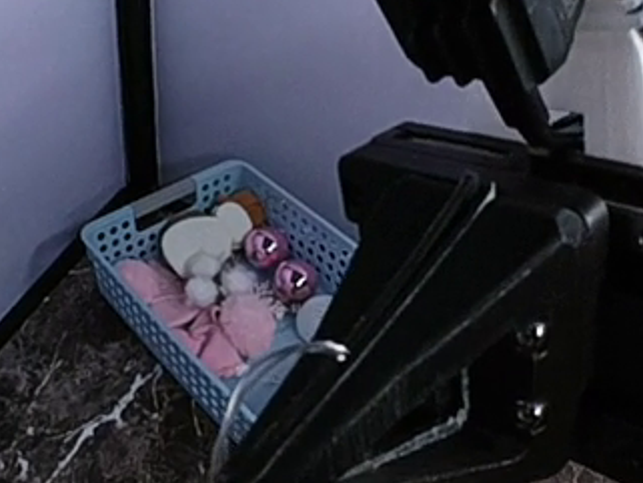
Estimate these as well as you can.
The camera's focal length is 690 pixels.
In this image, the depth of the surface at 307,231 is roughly 72.0 cm.
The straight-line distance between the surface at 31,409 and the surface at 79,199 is 28.0 cm.
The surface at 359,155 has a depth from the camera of 16.9 cm.
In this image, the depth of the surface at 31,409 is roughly 58.7 cm.
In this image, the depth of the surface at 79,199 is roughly 77.4 cm.
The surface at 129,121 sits 82.3 cm from the camera.
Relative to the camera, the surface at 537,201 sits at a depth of 12.9 cm.
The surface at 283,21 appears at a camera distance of 69.7 cm.
